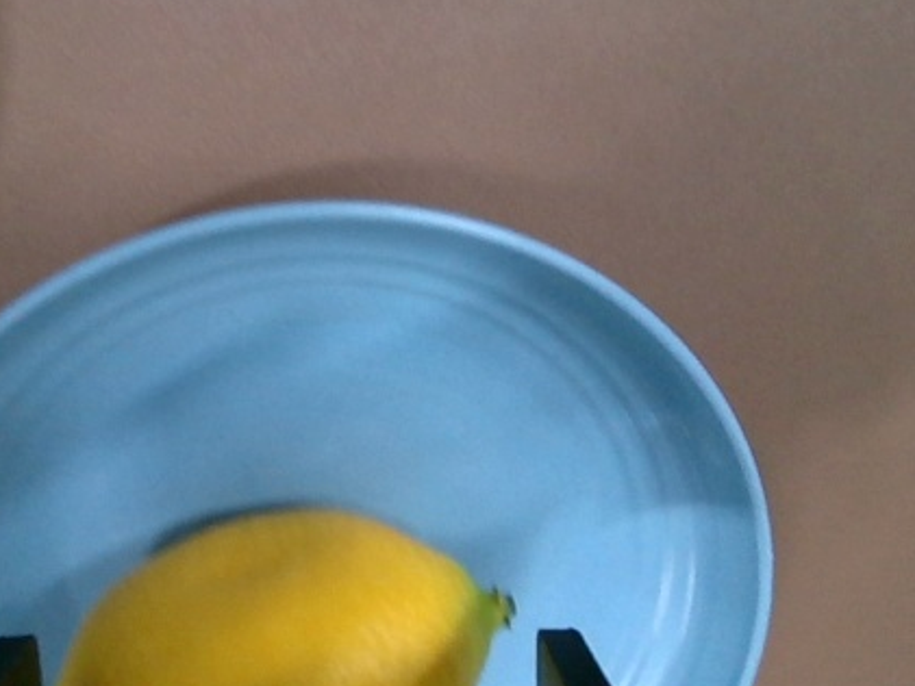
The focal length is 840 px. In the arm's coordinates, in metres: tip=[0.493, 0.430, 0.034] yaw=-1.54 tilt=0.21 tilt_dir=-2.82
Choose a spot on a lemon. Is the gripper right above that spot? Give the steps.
Lemon: at (279, 667)
Spot straight below the gripper: (291, 643)
Gap right in the image ~ -0.002 m
Gap up in the image ~ 0.000 m
Image right, in the arm's axes = (cos(yaw), sin(yaw)) = (cos(-1.54), sin(-1.54)) = (0.031, -1.000)
Image up, in the arm's axes = (-sin(yaw), cos(yaw)) = (1.000, 0.031)
Move = gap right * image right + gap up * image up = -0.002 * (0.031, -1.000) + 0.000 * (1.000, 0.031) = (0.000, 0.002) m
Goal = tip + move = (0.493, 0.430) + (0.000, 0.002) = (0.493, 0.432) m
Distance to move = sqrt(0.000**2 + 0.002**2) = 0.002 m
Lined up (within 0.02 m)? 0.002 < 0.02, so yes
